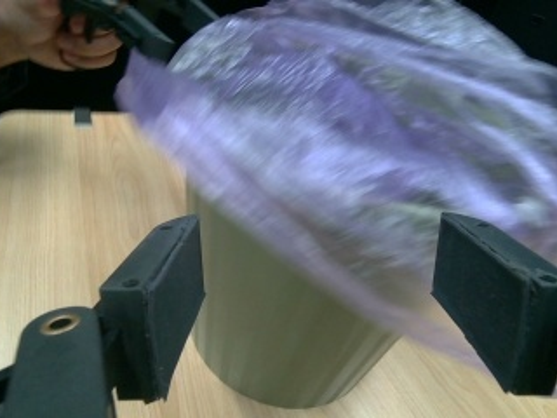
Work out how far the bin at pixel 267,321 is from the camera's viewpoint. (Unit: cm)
roughly 21.2 centimeters

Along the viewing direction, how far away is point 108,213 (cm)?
roughly 38.6 centimeters

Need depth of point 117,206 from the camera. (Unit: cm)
roughly 39.8 centimeters

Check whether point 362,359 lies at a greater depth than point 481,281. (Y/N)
Y

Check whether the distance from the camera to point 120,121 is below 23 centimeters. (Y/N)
N

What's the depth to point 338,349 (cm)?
roughly 21.7 centimeters

